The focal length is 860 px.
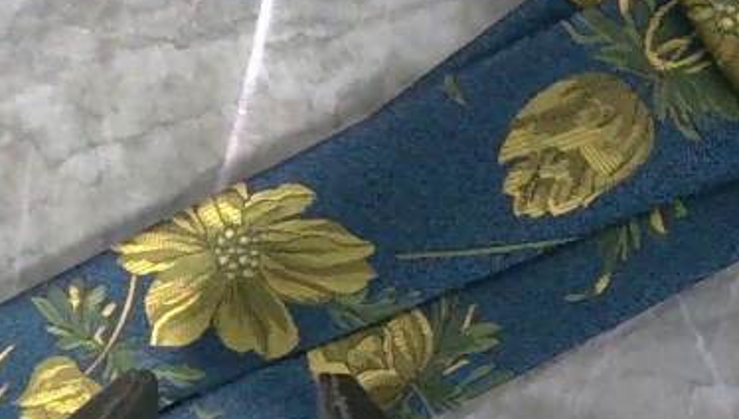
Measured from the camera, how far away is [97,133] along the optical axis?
17.1cm

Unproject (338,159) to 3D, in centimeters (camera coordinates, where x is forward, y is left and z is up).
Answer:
(14.2, 0.5, 0.8)

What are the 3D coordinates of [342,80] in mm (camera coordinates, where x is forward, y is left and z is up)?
(160, 5, 23)

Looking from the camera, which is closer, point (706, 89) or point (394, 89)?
point (706, 89)

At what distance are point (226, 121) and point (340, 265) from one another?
0.041m

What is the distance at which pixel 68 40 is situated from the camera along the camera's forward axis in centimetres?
17.1

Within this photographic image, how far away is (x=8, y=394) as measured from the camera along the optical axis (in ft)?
0.535

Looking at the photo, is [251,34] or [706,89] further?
[251,34]

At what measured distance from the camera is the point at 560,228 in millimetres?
140

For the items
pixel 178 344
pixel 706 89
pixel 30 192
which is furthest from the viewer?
pixel 30 192

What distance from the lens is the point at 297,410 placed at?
0.529 feet

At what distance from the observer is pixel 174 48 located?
0.546 feet

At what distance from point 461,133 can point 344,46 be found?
0.112ft

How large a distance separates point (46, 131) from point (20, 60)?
0.051 feet

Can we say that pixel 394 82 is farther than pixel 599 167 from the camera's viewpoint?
Yes

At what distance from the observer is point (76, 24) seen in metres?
0.170

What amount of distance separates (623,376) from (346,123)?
2.64 inches

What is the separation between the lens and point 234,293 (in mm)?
148

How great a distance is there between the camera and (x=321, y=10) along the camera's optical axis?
0.160 meters

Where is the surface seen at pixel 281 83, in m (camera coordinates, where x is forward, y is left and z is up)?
(0.163, 0.017, 0.023)

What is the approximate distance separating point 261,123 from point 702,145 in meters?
0.076

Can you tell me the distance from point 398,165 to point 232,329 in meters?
0.042

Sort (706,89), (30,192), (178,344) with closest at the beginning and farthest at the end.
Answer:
(706,89) → (178,344) → (30,192)
